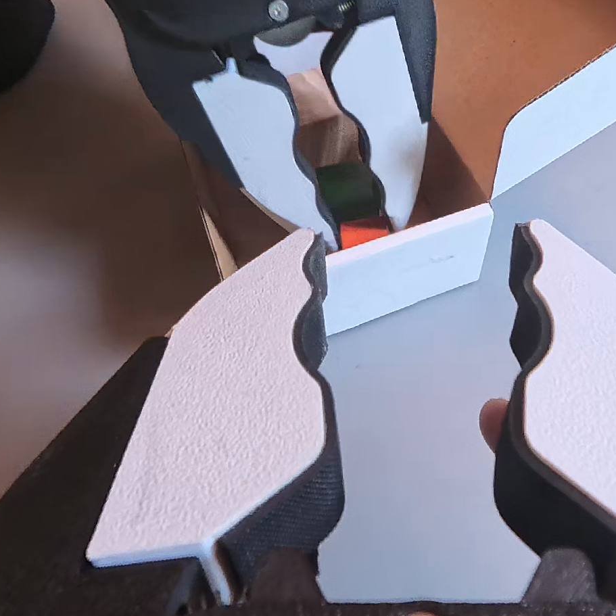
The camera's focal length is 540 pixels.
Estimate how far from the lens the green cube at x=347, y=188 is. Somewhere near 24.9 cm.
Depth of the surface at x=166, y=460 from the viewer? It's roughly 7.9 cm from the lens.
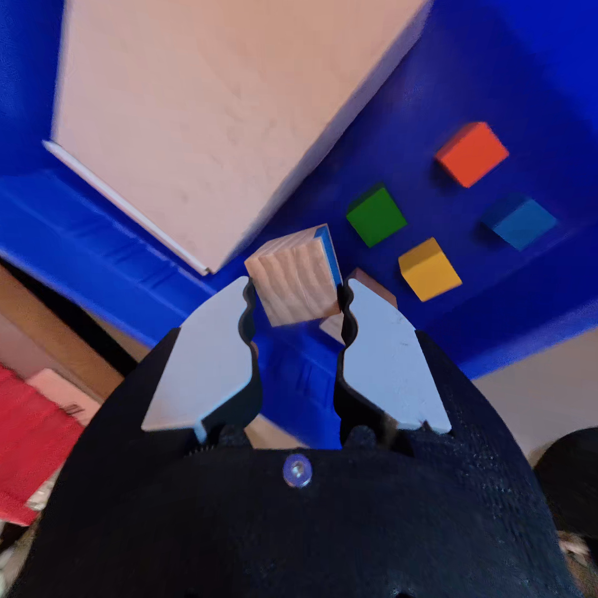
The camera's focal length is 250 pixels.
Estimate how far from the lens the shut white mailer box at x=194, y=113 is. Somewhere near 10.8 cm.
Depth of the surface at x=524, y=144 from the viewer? It's roughly 12.8 cm from the lens.
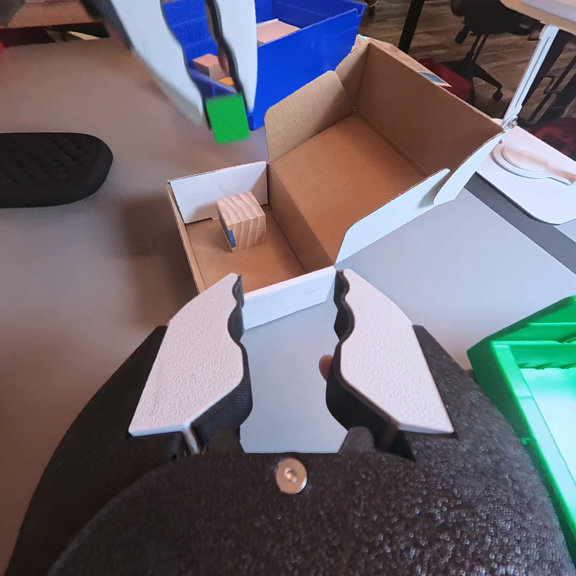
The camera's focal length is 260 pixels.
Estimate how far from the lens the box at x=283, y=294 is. Somewhere near 20.4 cm.
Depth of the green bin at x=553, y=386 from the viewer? It's roughly 21.6 cm from the lens.
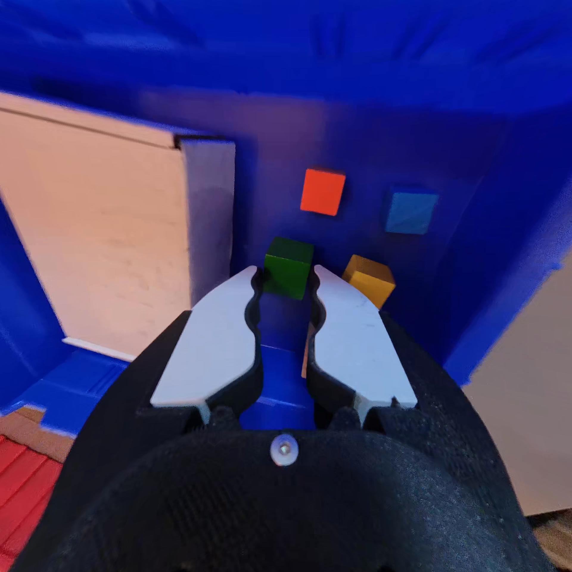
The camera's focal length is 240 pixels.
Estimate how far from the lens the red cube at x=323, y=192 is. Somewhere near 12.5 cm.
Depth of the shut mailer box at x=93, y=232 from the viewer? It's roughly 12.7 cm from the lens.
